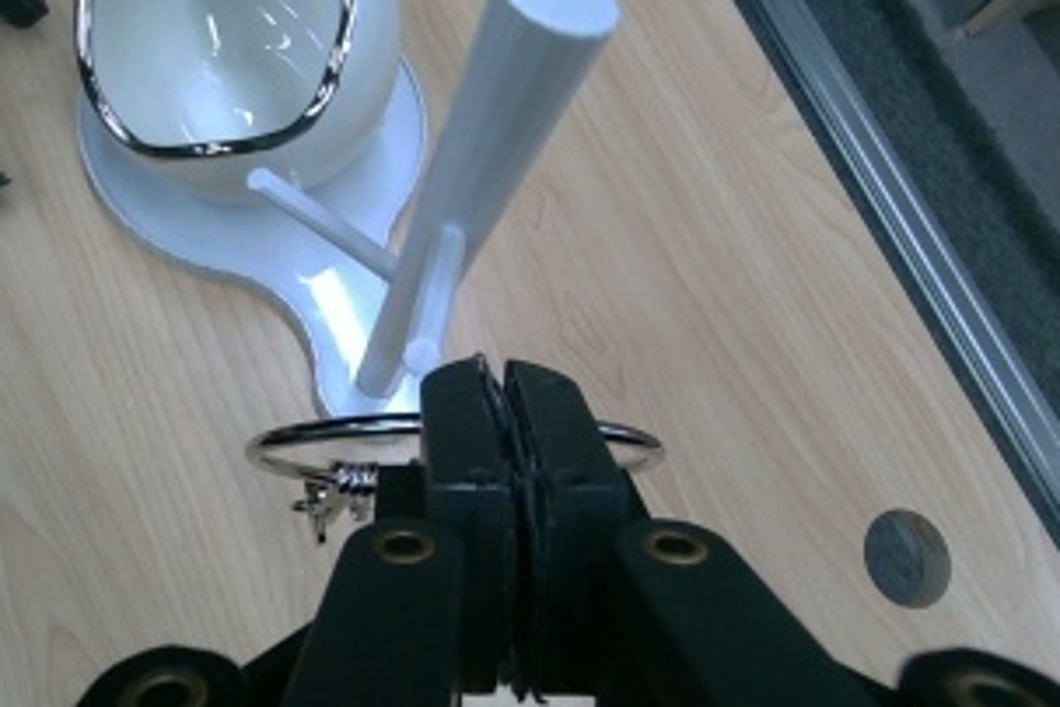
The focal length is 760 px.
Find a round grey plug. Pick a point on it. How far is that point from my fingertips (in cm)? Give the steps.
Where the fingertips would meet: pixel (485, 432), depth ≈ 11.2 cm
Round grey plug: pixel (907, 554), depth ≈ 38.8 cm
Forward = object depth - fingertip depth = 38.8 - 11.2 = 27.6 cm
Right of the fingertips ≈ 24.0 cm
Down from the fingertips ≈ 8.3 cm
Distance = √(forward² + right² + down²) = √(27.6² + 24.0² + 8.3²) = 37.5 cm
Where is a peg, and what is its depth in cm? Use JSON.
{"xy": [435, 295], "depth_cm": 16.2}
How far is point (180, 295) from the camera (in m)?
0.357
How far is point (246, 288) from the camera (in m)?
0.362
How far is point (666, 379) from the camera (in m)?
0.388
